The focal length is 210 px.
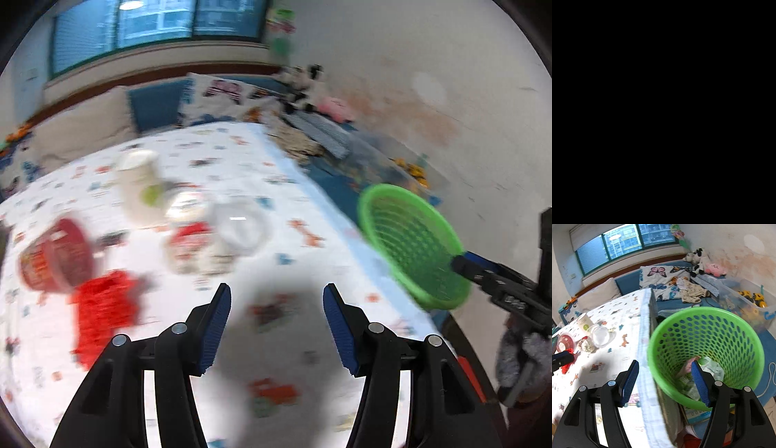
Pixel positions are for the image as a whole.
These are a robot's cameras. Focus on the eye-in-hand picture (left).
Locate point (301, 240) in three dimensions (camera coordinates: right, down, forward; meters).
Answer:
(0.033, 0.007, 0.262)

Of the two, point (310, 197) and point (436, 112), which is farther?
point (436, 112)

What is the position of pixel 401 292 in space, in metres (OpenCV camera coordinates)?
(0.158, 0.072, 0.226)

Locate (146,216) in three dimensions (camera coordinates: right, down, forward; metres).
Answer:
(-0.158, -0.022, 0.226)

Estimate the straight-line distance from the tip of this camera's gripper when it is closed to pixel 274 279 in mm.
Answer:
91

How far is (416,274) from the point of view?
0.422 m

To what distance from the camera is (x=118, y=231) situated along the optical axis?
22.3 cm

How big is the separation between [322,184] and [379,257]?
700 mm

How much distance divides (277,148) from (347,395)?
1.438 ft

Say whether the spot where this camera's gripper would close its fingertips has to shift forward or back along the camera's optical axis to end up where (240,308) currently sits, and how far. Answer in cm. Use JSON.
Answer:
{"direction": "forward", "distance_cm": 6.2}

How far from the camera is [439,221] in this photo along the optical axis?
0.365 meters

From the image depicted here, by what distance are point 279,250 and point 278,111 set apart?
115.1 cm

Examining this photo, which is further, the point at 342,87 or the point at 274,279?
the point at 342,87

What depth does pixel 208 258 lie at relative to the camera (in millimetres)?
181

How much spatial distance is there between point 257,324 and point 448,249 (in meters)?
0.423

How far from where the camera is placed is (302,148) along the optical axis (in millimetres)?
1020

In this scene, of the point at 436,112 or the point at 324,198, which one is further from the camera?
the point at 436,112

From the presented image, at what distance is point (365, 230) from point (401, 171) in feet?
1.681

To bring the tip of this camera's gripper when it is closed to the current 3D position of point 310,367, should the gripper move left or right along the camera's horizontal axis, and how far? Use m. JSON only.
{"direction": "right", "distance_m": 0.032}

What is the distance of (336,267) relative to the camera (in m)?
0.241

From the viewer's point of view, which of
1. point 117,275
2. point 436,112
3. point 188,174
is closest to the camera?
point 117,275

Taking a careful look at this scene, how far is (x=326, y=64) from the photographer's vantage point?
1.016 m

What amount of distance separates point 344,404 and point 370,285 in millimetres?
140

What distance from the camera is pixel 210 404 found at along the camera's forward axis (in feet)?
0.418

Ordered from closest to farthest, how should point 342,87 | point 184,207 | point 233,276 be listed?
point 233,276
point 184,207
point 342,87

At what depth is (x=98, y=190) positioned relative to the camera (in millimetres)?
266

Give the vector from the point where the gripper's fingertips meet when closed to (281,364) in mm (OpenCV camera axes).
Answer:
(5, 79, 31)
